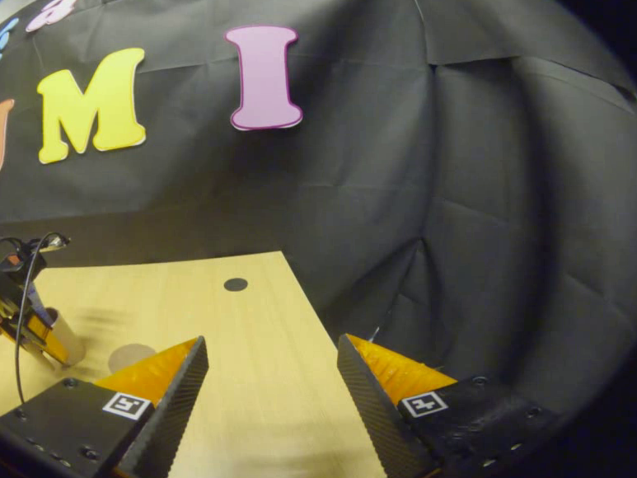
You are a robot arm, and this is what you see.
[INFO] the surface at (88, 312) distance from lens: 0.362 m
[INFO] 3D distance between the surface at (88, 312) and the surface at (127, 388): 0.490 m
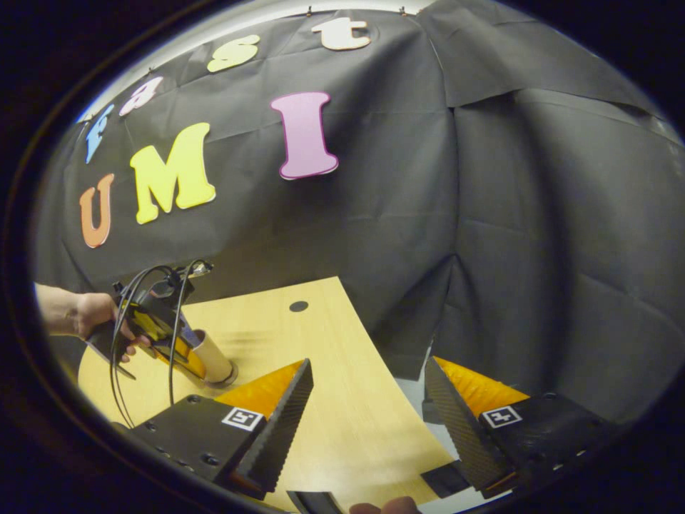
[INFO] the surface at (448, 161) distance from lens: 0.623 m
[INFO] 3D distance between the surface at (257, 103) and the surface at (448, 161): 0.648 m
